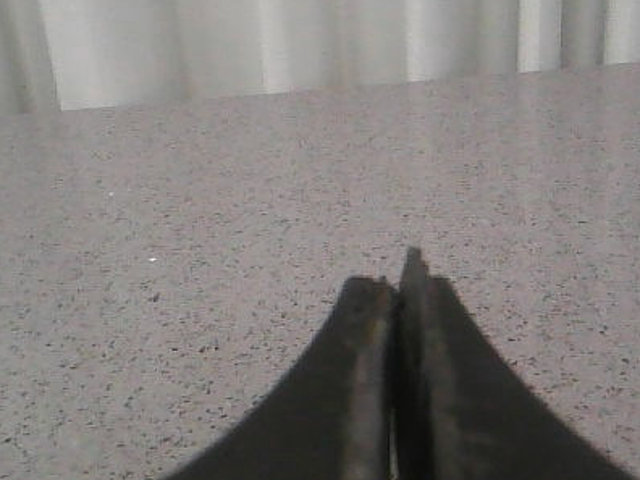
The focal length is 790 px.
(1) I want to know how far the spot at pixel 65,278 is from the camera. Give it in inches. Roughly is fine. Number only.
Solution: 19
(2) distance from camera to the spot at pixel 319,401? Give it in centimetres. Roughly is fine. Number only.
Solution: 8
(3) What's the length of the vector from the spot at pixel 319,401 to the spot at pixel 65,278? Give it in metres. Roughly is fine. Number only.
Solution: 0.41
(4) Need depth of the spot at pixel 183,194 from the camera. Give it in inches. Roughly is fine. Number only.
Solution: 22
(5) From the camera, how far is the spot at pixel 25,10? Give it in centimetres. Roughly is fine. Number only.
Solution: 70
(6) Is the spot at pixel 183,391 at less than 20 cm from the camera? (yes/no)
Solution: No.
